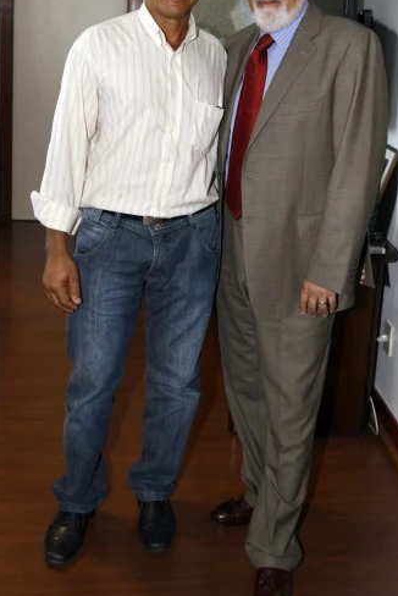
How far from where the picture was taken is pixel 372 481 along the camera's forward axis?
302 centimetres

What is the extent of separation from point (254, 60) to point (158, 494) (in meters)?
1.22

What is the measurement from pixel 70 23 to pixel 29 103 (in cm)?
61

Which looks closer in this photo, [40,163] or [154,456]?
[154,456]

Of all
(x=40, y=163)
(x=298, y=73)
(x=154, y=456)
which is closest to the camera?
(x=298, y=73)

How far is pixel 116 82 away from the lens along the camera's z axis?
2165 millimetres

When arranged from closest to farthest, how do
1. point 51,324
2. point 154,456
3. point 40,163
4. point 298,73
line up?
point 298,73 < point 154,456 < point 51,324 < point 40,163

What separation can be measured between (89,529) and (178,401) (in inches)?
19.5

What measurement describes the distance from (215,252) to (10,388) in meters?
1.52

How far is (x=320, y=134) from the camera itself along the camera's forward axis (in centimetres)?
213

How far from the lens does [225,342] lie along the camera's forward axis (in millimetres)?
2498

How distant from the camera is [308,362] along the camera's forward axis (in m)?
2.27

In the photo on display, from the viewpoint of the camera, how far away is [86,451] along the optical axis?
7.97ft

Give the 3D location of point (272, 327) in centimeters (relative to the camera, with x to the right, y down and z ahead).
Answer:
(18, 7, 227)

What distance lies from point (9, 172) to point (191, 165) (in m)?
4.33

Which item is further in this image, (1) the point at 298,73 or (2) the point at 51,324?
(2) the point at 51,324

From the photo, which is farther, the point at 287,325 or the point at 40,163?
the point at 40,163

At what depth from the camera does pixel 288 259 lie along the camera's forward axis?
2.21 m

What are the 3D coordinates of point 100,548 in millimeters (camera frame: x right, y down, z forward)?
(-268, 683, 2562)

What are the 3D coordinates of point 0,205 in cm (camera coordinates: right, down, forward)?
(-139, -65, 640)

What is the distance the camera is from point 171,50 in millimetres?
2214

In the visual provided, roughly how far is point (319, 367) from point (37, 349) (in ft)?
6.50

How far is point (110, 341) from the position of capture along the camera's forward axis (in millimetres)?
2328
